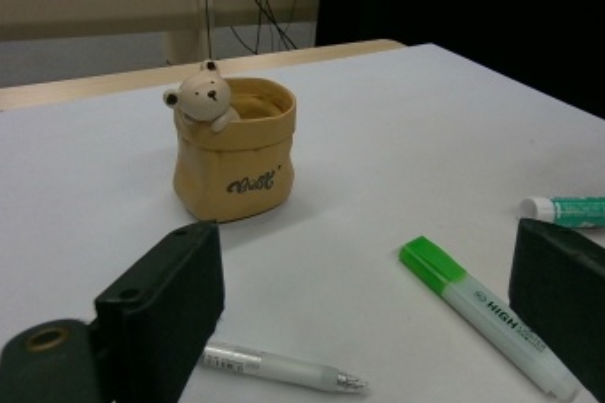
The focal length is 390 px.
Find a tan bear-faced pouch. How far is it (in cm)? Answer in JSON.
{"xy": [233, 165], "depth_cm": 23.9}
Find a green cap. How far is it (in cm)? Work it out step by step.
Pixel: (424, 258)
Endpoints: (407, 243), (450, 281)
Apparent size = √((450 − 407)² + (281 − 243)²) = 57 px
Physical size ≈ 3.7 cm
Depth = focal length × physical size / apparent size = 390 × 3.7 / 57 = 25.3 cm
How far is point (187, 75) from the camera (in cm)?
48.4
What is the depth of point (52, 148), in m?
0.305
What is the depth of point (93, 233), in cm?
24.4
